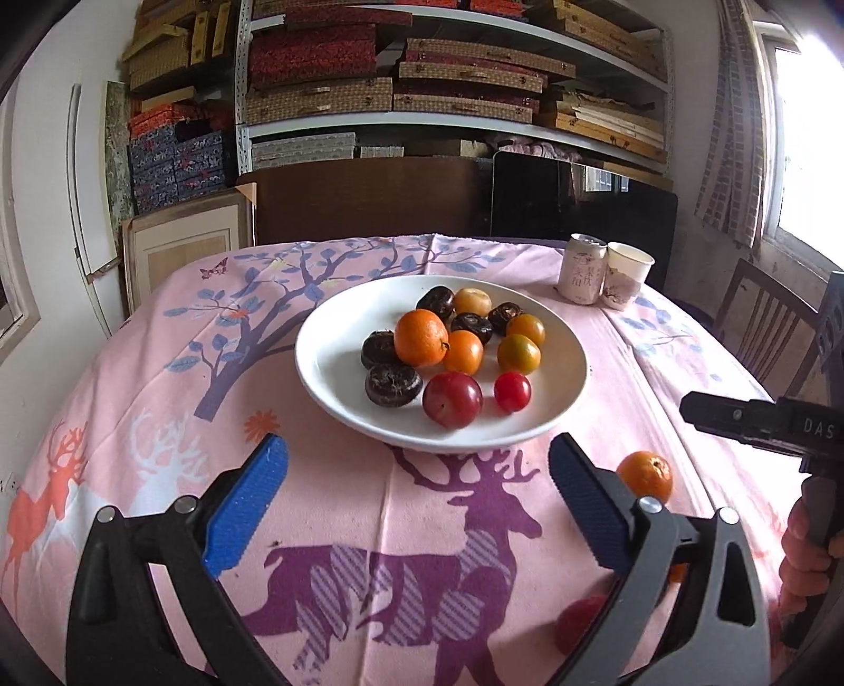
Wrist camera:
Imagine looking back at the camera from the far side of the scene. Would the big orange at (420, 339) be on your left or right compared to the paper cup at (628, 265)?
Right.
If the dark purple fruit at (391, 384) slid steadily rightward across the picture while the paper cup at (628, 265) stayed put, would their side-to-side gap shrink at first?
Yes.
